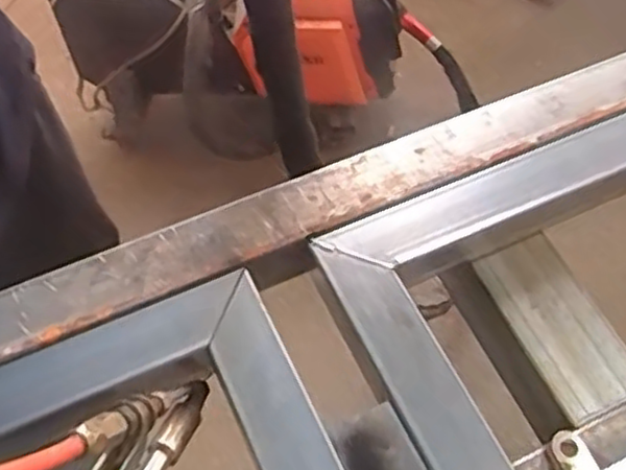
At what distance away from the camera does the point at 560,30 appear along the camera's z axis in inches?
71.99

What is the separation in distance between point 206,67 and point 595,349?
1066 millimetres

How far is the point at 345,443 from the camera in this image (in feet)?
1.282

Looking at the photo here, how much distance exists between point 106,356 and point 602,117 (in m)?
0.365

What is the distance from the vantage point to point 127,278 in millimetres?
438

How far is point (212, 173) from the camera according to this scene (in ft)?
5.239

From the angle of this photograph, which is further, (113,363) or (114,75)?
(114,75)

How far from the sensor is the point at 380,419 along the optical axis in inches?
15.71

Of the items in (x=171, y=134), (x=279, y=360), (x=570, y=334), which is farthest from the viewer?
(x=171, y=134)

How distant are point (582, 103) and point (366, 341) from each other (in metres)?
0.239

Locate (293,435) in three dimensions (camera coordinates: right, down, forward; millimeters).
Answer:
(-10, 106, 390)

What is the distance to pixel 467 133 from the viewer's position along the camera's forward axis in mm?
499

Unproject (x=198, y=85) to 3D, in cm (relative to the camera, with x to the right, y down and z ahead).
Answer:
(-21.8, -28.6, 140.4)

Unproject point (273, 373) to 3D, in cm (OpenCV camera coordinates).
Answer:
(-2.2, 7.7, 40.8)

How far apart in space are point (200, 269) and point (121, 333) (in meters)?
0.058

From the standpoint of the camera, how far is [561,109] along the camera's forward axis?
1.681ft

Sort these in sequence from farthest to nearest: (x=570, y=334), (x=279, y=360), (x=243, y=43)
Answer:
(x=243, y=43), (x=570, y=334), (x=279, y=360)

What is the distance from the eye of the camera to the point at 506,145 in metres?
0.493

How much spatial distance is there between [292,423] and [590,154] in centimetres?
27.0

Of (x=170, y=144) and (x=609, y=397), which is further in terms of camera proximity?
(x=170, y=144)

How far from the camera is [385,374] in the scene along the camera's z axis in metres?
0.408

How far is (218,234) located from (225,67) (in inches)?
42.52

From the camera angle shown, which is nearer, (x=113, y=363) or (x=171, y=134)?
(x=113, y=363)
